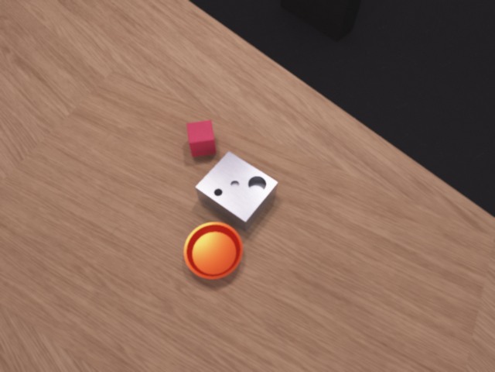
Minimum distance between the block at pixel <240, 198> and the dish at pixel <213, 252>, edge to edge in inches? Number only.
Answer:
0.4
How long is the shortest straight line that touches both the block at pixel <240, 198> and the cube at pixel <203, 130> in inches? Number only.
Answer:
1.1
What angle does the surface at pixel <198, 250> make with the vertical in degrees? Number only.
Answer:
90
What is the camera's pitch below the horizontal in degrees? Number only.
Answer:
62
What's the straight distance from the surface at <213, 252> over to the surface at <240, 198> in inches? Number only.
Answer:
3.1
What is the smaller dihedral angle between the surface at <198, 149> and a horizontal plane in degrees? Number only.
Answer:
90
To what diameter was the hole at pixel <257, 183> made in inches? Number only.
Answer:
1.0
